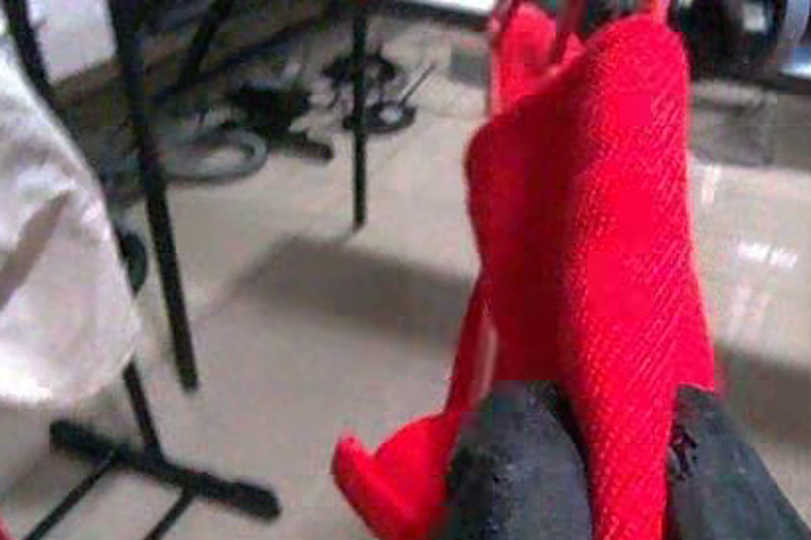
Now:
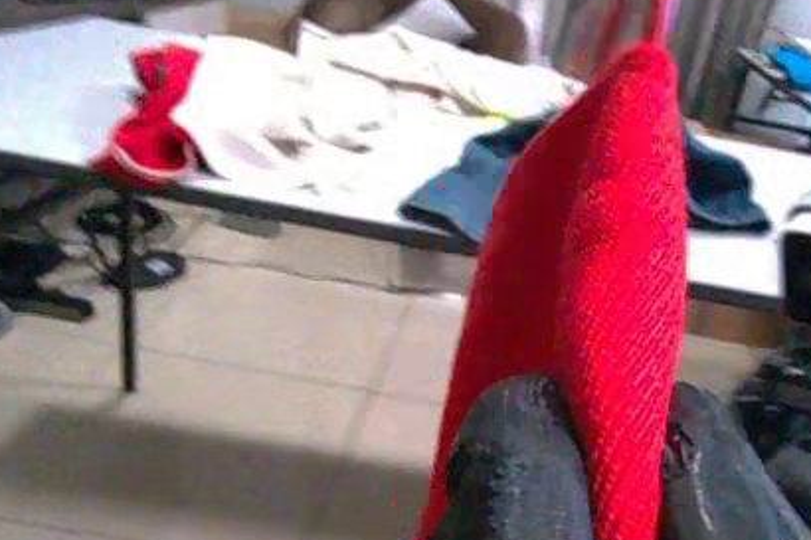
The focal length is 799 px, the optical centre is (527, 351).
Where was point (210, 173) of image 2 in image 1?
out of view
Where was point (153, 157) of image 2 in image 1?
out of view
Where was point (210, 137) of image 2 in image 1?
out of view
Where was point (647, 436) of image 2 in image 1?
on the gripper
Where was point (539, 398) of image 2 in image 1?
on the gripper
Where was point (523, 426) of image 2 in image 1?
on the gripper
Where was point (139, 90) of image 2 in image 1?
out of view
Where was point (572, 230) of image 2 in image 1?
on the gripper
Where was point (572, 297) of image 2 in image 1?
on the gripper
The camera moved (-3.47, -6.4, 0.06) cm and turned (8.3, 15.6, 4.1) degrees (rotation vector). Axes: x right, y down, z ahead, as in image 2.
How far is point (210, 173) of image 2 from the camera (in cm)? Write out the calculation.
Same point in image 1: out of view, so can't triangulate
Depth ≈ 78.8 cm
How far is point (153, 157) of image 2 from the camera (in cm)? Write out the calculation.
Same point in image 1: out of view, so can't triangulate
Depth ≈ 74.6 cm
